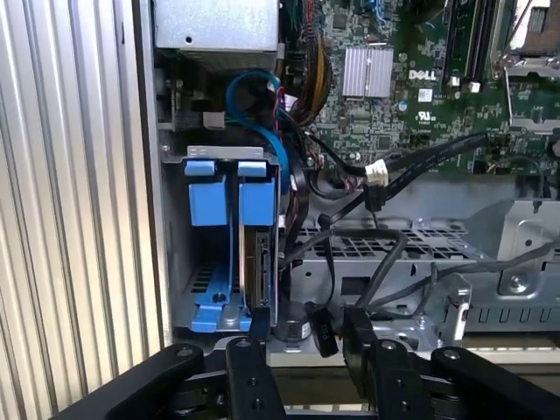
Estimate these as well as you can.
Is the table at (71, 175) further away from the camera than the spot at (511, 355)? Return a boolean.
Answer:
True
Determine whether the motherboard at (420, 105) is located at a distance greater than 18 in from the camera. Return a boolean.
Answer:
False
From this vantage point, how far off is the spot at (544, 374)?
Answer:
That's 0.244 m.
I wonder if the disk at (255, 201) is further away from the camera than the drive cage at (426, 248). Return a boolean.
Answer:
False
